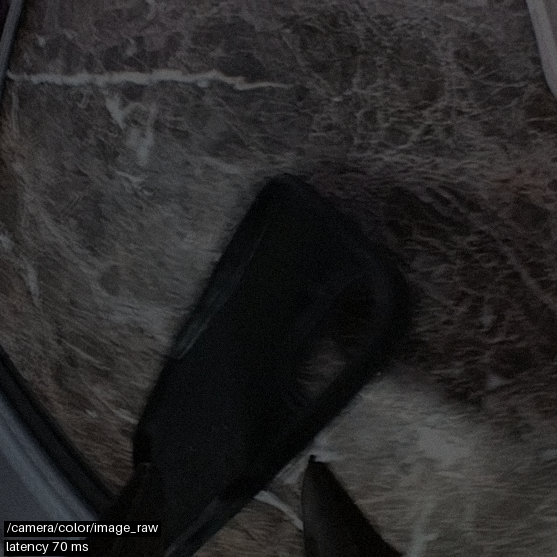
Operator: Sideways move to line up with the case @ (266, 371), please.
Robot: 1.2 centimetres right.
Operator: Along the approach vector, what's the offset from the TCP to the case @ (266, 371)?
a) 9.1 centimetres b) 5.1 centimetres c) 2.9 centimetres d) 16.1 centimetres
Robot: b) 5.1 centimetres
